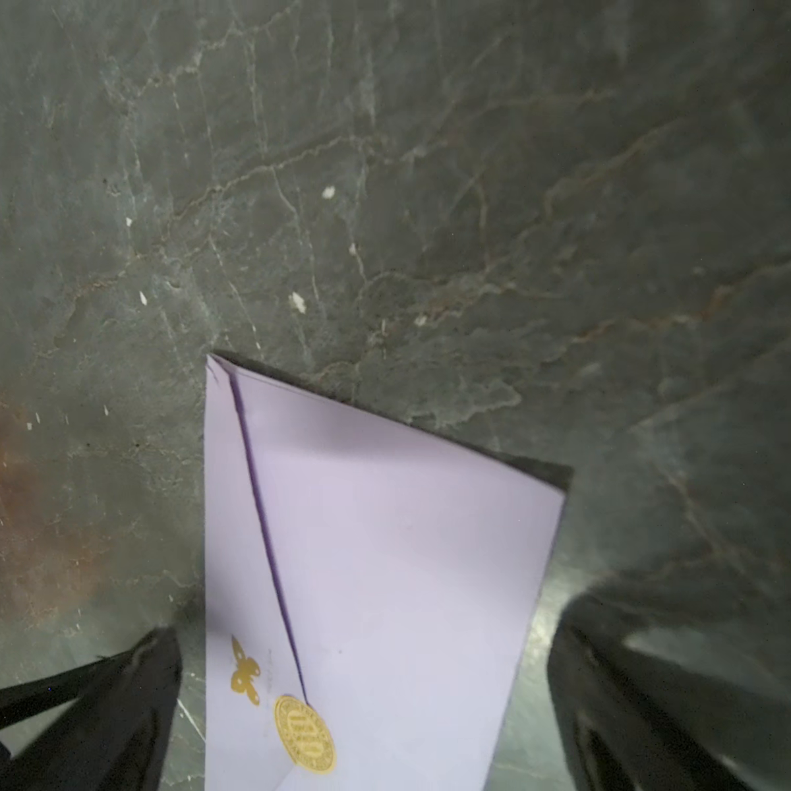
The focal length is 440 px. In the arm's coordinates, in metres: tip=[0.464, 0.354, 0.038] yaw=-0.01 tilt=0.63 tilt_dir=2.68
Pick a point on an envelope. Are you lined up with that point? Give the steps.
Envelope: at (379, 539)
Where the gripper would land if lowered straight down: (421, 594)
Offset right in the picture: about -0.013 m
Offset up in the picture: about 0.011 m
Picture right, in the arm's axes = (cos(yaw), sin(yaw)) = (cos(-0.01), sin(-0.01)) = (1.000, -0.010)
Picture up, in the arm's axes = (-sin(yaw), cos(yaw)) = (0.010, 1.000)
Move = offset right * picture right + offset up * picture up = -0.013 * (1.000, -0.010) + 0.011 * (0.010, 1.000) = (-0.013, 0.011) m
Target = tip + move = (0.464, 0.354) + (-0.013, 0.011) = (0.451, 0.365) m
Length of the move = sqrt((-0.013)^2 + 0.011^2) = 0.017 m
Lined up (within 0.02 m)? 0.017 < 0.02, so yes
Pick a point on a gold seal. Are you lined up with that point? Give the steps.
Gold seal: at (300, 726)
Where the gripper would land if lowered straight down: (421, 594)
Offset right in the picture: about -0.045 m
Offset up in the picture: about -0.065 m
Picture right, in the arm's axes = (cos(yaw), sin(yaw)) = (cos(-0.01), sin(-0.01)) = (1.000, -0.010)
Picture up, in the arm's axes = (-sin(yaw), cos(yaw)) = (0.010, 1.000)
Move = offset right * picture right + offset up * picture up = -0.045 * (1.000, -0.010) + (-0.065) * (0.010, 1.000) = (-0.046, -0.065) m
Target = tip + move = (0.464, 0.354) + (-0.046, -0.065) = (0.418, 0.289) m
Length of the move = sqrt((-0.046)^2 + (-0.065)^2) = 0.080 m
Lined up (within 0.02 m)? 0.080 >= 0.02, so no
